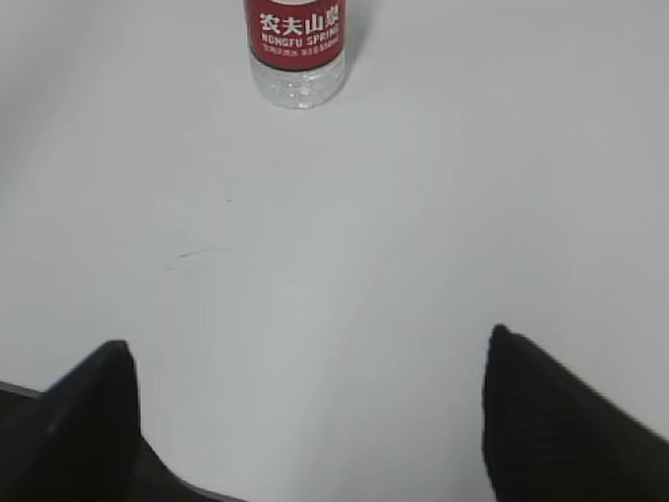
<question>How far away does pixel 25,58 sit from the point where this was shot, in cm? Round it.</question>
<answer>It's roughly 48 centimetres from the lens.</answer>
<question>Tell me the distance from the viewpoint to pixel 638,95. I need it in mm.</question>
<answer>About 486 millimetres from the camera.</answer>
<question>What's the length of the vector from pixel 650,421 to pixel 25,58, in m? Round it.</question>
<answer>0.47 metres or so.</answer>
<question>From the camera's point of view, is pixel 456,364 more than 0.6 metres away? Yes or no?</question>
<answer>No</answer>
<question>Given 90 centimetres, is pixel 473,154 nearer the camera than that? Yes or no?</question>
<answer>Yes</answer>
